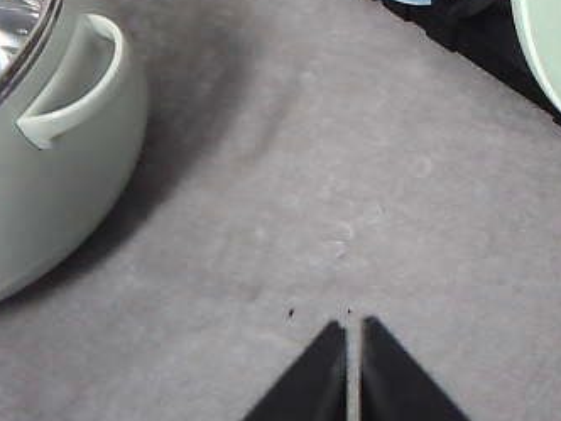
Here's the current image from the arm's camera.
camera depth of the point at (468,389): 0.387 meters.
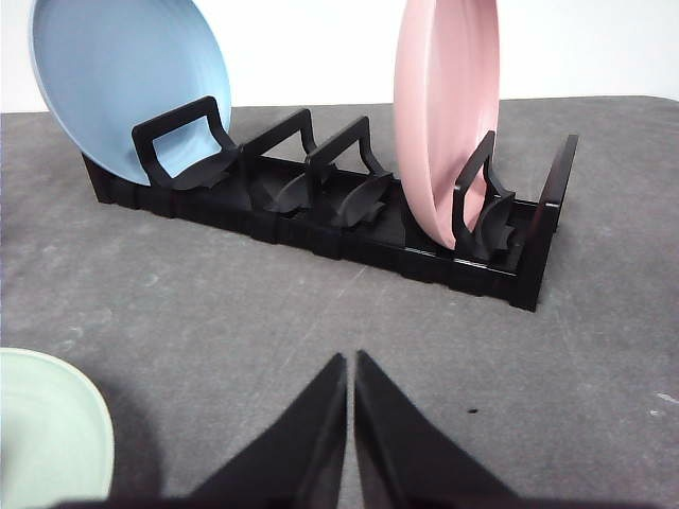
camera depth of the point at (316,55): 0.669 meters.
